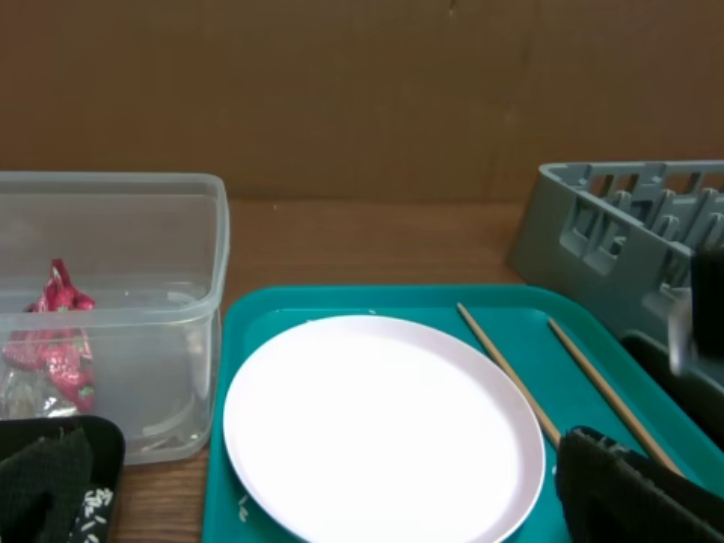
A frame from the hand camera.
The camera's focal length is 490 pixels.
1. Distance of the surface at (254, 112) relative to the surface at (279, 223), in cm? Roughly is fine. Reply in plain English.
It comes to 13 centimetres.
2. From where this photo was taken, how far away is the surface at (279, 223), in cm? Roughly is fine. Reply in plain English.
Somewhere near 55 centimetres.
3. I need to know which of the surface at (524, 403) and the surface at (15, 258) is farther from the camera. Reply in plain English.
Farther: the surface at (15, 258)
